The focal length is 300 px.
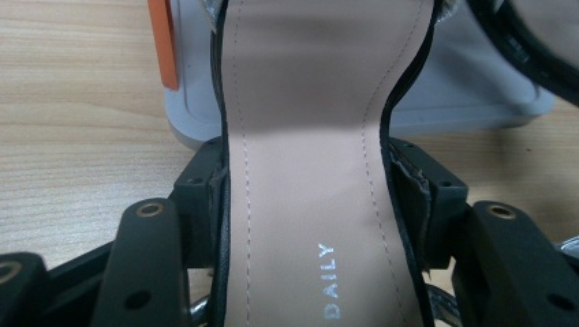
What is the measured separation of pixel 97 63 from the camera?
15.2 cm

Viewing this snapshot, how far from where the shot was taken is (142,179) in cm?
13.5

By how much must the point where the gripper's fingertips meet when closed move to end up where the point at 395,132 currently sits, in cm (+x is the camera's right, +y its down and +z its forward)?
(5.5, -1.3, 5.9)

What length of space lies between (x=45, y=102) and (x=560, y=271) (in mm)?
192

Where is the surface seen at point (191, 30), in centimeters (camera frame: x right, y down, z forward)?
(-5.3, -7.3, 16.1)

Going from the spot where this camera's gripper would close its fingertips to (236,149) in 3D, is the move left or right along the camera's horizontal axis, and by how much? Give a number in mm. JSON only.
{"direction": "left", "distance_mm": 20}

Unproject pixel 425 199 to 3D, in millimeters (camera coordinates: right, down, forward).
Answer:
(34, 9, 75)

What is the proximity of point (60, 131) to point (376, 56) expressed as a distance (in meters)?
0.141

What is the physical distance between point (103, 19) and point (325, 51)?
14.1 centimetres

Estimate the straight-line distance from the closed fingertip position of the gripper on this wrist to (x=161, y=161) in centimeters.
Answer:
7.2

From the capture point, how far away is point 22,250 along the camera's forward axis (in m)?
0.116

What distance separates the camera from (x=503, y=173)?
0.177 meters

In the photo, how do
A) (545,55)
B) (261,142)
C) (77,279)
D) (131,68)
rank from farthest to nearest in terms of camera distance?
(131,68) → (545,55) → (261,142) → (77,279)

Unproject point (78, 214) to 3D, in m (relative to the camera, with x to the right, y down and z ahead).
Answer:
(-0.089, 0.022, 0.124)

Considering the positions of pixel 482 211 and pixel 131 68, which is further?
pixel 131 68

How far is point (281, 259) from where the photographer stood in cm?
7.5

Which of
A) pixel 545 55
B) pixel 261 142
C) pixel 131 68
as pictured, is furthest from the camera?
pixel 131 68

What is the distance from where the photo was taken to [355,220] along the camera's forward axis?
8.0cm

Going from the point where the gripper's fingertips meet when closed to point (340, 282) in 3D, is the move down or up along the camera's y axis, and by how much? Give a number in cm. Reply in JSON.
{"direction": "down", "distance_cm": 3.4}

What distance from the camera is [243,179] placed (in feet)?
0.280

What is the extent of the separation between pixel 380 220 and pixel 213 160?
0.050 m

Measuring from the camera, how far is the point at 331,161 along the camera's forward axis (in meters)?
0.087

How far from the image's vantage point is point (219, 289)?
7.1cm

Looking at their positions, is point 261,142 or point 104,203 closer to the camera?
point 261,142

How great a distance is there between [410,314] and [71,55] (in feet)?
0.613

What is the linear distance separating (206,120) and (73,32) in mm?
92
